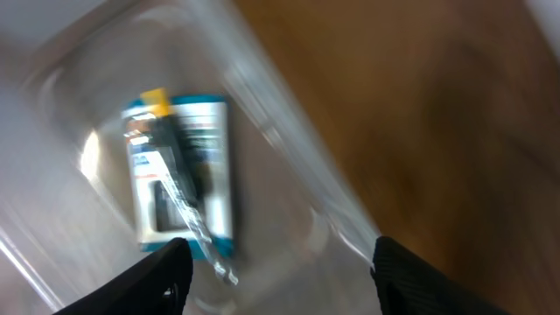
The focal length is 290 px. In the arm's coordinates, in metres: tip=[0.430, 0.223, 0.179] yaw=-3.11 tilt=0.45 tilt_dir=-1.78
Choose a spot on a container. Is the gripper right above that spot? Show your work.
Container: at (176, 45)
Going straight down, the gripper lands at: (256, 192)
Error right in the image ≈ -0.078 m
Error up in the image ≈ 0.142 m
Image right, in the arm's axes = (cos(yaw), sin(yaw)) = (cos(-3.11), sin(-3.11)) = (-1.000, -0.032)
Image up, in the arm's axes = (-sin(yaw), cos(yaw)) = (0.032, -1.000)
Move = error right × image right + error up × image up = -0.078 × (-1.000, -0.032) + 0.142 × (0.032, -1.000) = (0.083, -0.140) m
Goal = tip + move = (0.430, 0.223) + (0.083, -0.140) = (0.513, 0.083) m
Length of the move = √(0.083² + (-0.140)²) = 0.163 m
Lined up (within 0.02 m)? 0.163 ≥ 0.02, so no
